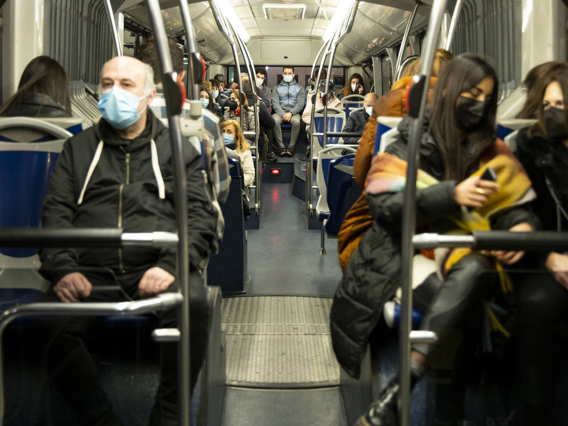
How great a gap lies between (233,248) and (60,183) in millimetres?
2368

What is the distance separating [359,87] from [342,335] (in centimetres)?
1039

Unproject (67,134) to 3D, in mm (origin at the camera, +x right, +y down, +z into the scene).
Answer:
(-833, -301, 2366)

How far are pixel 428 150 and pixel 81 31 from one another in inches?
160

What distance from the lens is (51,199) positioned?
2.09 meters

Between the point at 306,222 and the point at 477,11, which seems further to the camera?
the point at 306,222

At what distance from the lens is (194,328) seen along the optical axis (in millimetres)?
1790

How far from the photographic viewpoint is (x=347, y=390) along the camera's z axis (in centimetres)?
267

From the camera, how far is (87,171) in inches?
85.5

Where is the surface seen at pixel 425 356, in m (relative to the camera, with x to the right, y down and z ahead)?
(0.38, 0.39, 1.65)

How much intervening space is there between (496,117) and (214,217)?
1070mm

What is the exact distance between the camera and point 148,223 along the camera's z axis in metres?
2.10

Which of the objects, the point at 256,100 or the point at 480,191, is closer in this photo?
the point at 480,191

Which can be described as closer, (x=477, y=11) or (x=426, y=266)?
(x=426, y=266)

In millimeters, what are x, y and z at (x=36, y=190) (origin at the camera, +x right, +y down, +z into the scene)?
(-900, -80, 2237)

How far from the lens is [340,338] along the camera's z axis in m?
2.08

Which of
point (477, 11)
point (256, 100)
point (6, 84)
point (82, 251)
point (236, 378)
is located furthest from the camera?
point (256, 100)

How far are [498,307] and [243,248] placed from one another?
10.00ft

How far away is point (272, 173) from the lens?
11112 millimetres

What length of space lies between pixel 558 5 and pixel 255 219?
4.22 m

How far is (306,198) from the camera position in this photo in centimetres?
770

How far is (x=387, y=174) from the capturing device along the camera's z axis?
6.44 feet

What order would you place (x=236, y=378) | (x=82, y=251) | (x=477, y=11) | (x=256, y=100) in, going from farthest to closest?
(x=256, y=100) > (x=477, y=11) > (x=236, y=378) > (x=82, y=251)
